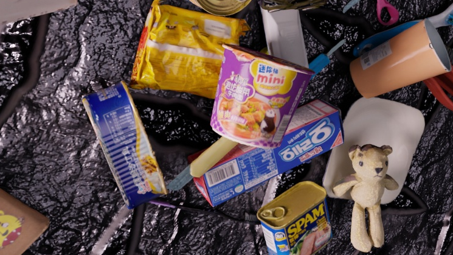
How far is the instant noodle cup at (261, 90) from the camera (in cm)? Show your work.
Edges: (222, 45), (313, 73)
Actual size ≈ 10.9 cm
Size in the image = √((313 − 222)² + (73 − 45)²) = 95 px
Focal length ≈ 560 px
Depth = focal length × actual size ÷ size in the image = 560 × 10.9 ÷ 95 = 64.3 cm
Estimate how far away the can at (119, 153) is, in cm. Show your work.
Edges: (102, 89), (148, 201)
Actual size ≈ 13.7 cm
Size in the image = √((148 − 102)² + (201 − 89)²) = 121 px
Depth = focal length × actual size ÷ size in the image = 560 × 13.7 ÷ 121 = 63.4 cm
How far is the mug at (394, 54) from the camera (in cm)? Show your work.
Edges: (350, 74), (444, 43)
Actual size ≈ 13.5 cm
Size in the image = √((444 − 350)² + (74 − 43)²) = 99 px
Depth = focal length × actual size ÷ size in the image = 560 × 13.5 ÷ 99 = 76.4 cm
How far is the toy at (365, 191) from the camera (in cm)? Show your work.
Edges: (387, 145), (358, 251)
Actual size ≈ 15.8 cm
Size in the image = √((387 − 358)² + (251 − 145)²) = 110 px
Depth = focal length × actual size ÷ size in the image = 560 × 15.8 ÷ 110 = 80.4 cm
